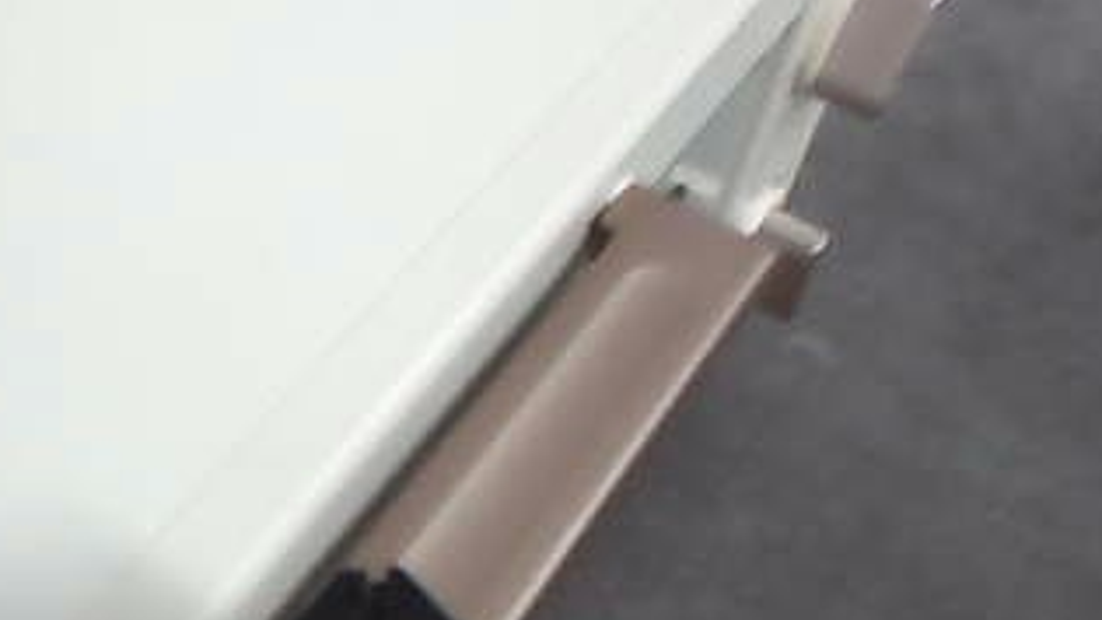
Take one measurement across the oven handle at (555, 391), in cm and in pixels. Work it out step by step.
Physical size ~ 2.4 cm
Edge pixels: (509, 356), (639, 457)
Size in pixels = sqrt((639 - 509)**2 + (457 - 356)**2) = 165 px
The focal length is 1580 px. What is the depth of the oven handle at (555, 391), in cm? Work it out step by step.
Depth = focal length * physical size / size in pixels = 1580 * 2.4 / 165 = 23.0 cm
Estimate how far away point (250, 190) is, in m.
0.23
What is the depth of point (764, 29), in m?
0.29
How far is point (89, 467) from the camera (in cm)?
19.5
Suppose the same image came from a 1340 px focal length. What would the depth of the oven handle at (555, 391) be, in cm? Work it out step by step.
Depth = focal length * physical size / size in pixels = 1340 * 2.4 / 165 = 19.5 cm
